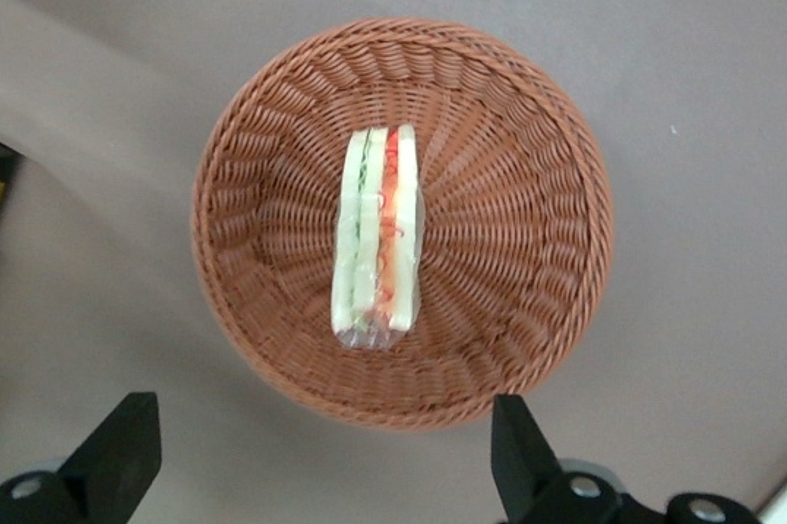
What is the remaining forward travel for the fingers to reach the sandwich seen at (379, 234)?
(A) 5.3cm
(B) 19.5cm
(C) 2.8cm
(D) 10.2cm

B

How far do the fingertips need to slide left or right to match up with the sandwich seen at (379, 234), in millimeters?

Right 18mm.

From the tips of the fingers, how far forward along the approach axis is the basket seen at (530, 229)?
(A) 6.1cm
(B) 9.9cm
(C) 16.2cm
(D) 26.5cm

D

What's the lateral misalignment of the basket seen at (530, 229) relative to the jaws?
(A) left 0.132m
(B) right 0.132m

B

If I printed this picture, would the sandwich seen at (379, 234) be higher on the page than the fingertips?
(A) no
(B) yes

B

